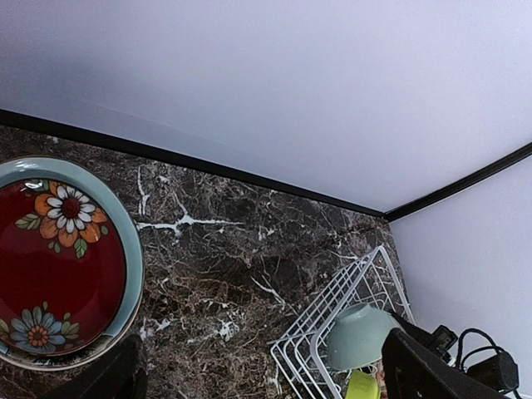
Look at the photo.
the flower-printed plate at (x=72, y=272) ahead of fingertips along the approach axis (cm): 10.6
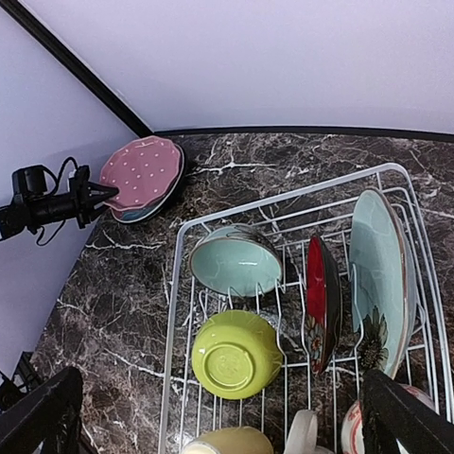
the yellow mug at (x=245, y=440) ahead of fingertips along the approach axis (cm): 10.6
